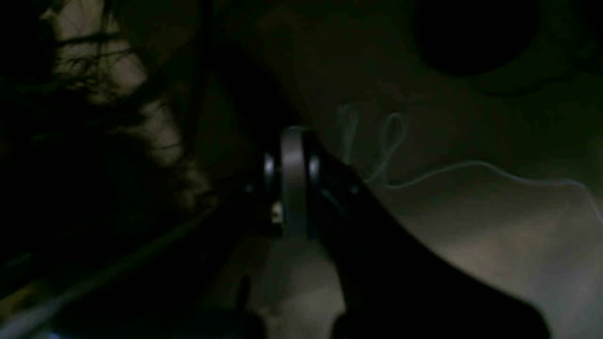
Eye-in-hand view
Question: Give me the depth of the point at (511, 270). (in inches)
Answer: Approx. 6.0 in

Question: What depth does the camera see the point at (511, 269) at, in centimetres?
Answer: Approx. 15.1 cm

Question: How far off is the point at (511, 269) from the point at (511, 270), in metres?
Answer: Approx. 0.001 m

